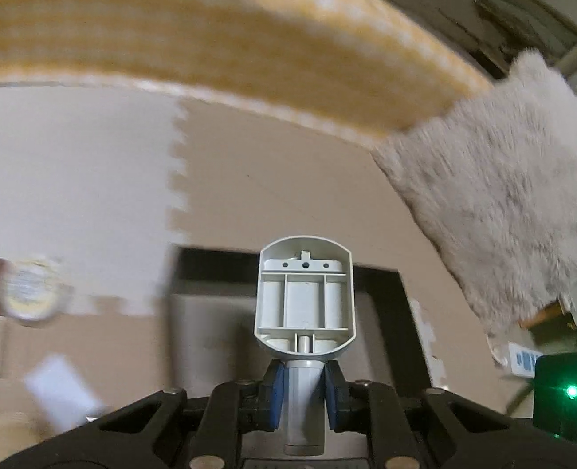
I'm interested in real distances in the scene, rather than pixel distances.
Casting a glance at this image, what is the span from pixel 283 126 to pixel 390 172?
0.603 ft

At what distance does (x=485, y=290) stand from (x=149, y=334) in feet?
1.497

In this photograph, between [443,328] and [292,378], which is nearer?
[292,378]

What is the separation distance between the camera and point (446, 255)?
453 mm

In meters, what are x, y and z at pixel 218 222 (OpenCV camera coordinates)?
(-0.067, -0.012, 0.313)

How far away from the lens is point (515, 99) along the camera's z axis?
1.239ft

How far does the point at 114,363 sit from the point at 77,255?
96 millimetres

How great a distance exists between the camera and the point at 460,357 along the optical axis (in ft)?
1.170

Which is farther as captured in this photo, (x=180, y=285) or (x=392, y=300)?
(x=392, y=300)

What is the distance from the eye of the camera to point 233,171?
360 mm

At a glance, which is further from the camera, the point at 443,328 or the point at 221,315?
the point at 443,328

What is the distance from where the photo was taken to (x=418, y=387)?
0.248 metres

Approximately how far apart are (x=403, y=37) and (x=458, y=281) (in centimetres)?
35.3

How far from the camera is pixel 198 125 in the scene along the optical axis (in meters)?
0.378

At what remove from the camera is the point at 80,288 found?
0.223 meters

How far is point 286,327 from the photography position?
0.462ft

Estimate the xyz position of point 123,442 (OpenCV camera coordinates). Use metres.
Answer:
(-0.039, 0.045, 0.058)

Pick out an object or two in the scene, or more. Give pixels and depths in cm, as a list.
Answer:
- white card (64, 389): 17.6 cm
- round tin (33, 289): 18.9 cm
- floor mat (84, 167): 28.2 cm
- fluffy cushion (514, 189): 37.9 cm
- black box (379, 291): 31.0 cm
